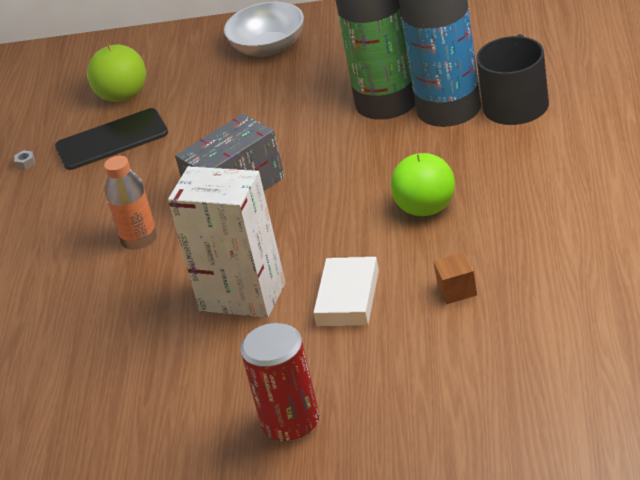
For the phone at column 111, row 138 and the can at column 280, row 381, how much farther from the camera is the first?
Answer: Around 57 cm
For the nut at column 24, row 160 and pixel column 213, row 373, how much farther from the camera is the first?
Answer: Around 39 cm
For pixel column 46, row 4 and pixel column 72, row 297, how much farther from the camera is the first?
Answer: Around 48 cm
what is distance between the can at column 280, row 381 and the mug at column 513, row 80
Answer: Around 61 cm
